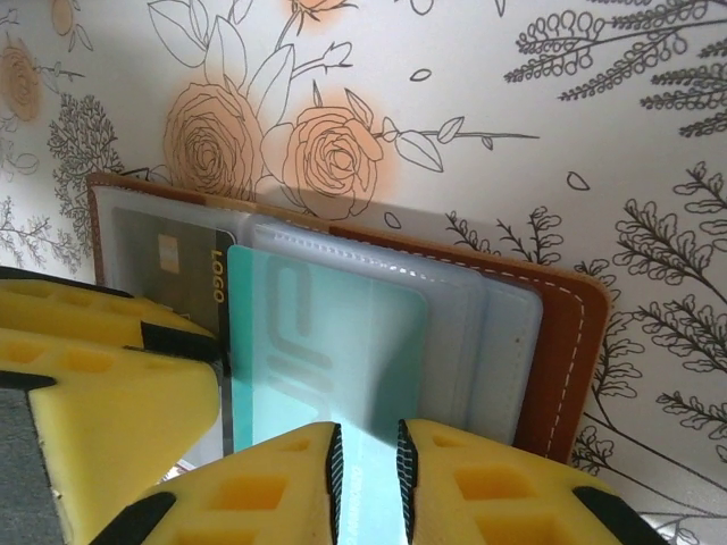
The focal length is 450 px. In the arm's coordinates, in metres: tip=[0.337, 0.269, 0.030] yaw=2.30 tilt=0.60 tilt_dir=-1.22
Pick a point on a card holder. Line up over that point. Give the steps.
Card holder: at (565, 363)
Spot straight below the gripper: (382, 431)
Offset right in the picture: about 0.034 m
Offset up in the picture: about 0.020 m
Picture right, in the arm's axes = (cos(yaw), sin(yaw)) = (cos(2.30), sin(2.30)) = (-0.666, 0.746)
Picture up, in the arm's axes = (-sin(yaw), cos(yaw)) = (-0.746, -0.666)
Move = offset right * picture right + offset up * picture up = 0.034 * (-0.666, 0.746) + 0.020 * (-0.746, -0.666) = (-0.038, 0.012) m
New position = tip + move = (0.337, 0.269) + (-0.038, 0.012) = (0.299, 0.281) m
Length of the move = sqrt((-0.038)^2 + 0.012^2) = 0.040 m
Lined up to begin with (within 0.02 m)? 0.040 >= 0.02, so no
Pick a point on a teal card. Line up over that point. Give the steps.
Teal card: at (331, 342)
Spot straight below the gripper: (382, 431)
Offset right in the picture: about -0.014 m
Offset up in the picture: about 0.018 m
Picture right, in the arm's axes = (cos(yaw), sin(yaw)) = (cos(2.30), sin(2.30)) = (-0.666, 0.746)
Picture up, in the arm's axes = (-sin(yaw), cos(yaw)) = (-0.746, -0.666)
Move = offset right * picture right + offset up * picture up = -0.014 * (-0.666, 0.746) + 0.018 * (-0.746, -0.666) = (-0.004, -0.022) m
New position = tip + move = (0.337, 0.269) + (-0.004, -0.022) = (0.333, 0.247) m
Length of the move = sqrt((-0.004)^2 + (-0.022)^2) = 0.022 m
Lined up to begin with (within 0.02 m)? 0.022 >= 0.02, so no
